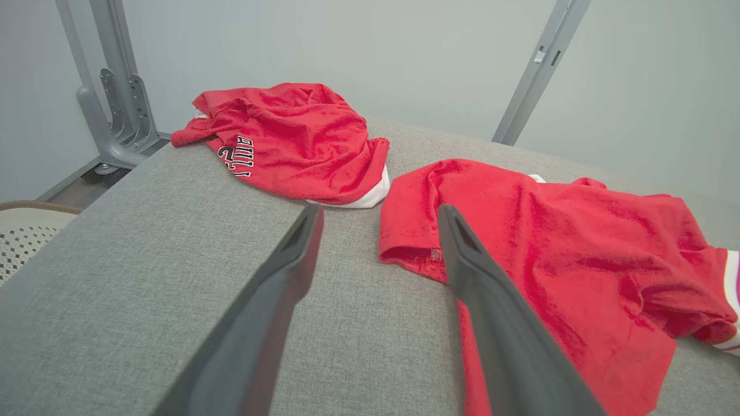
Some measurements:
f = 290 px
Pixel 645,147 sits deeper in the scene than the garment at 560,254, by 559 millimetres.
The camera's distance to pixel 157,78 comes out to 745 millimetres.
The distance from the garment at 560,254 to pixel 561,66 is 676 millimetres.
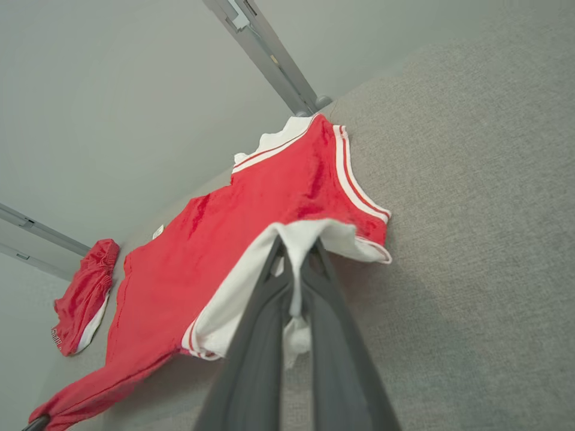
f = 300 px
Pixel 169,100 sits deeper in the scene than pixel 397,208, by 482 millimetres.
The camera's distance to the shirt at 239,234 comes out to 357 millimetres.
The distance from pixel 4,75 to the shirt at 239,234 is 776 millimetres.
